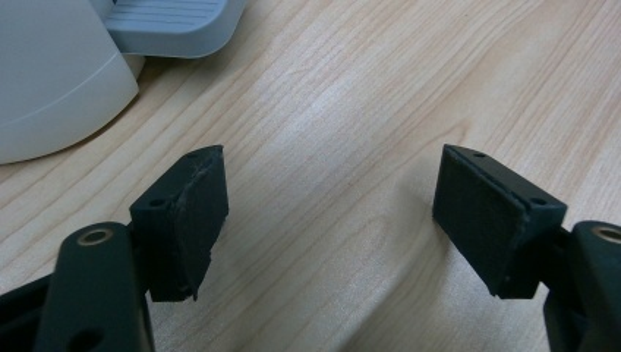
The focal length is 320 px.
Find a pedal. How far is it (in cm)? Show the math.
Position in the image: (172, 25)
Edge pixels: (107, 29), (233, 29)
Size in the image = 233 - 107 = 126 px
Actual size ≈ 3.9 cm
Distance from the camera = focal length · actual size / size in the image = 320 · 3.9 / 126 = 9.9 cm
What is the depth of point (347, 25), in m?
0.143
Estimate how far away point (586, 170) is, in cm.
11.3
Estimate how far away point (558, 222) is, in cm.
6.2
